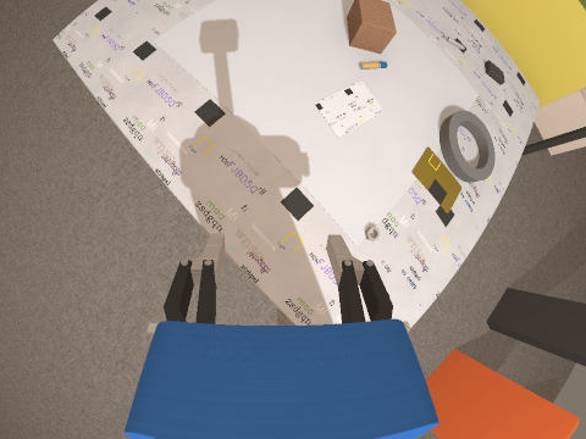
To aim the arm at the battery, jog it 5.7 inches right and 5.5 inches up.
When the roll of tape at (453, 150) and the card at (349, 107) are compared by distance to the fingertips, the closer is the card.
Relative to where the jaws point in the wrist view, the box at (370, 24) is 7.7 inches up.
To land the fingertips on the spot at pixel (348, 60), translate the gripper 4.4 inches right, 5.6 inches up and 9.3 inches forward.
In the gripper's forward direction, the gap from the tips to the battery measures 8.9 inches.
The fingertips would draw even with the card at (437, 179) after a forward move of 5.8 inches.
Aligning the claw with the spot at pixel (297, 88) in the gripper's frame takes 1.3 inches right and 3.8 inches up.
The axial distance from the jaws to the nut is 3.9 inches.
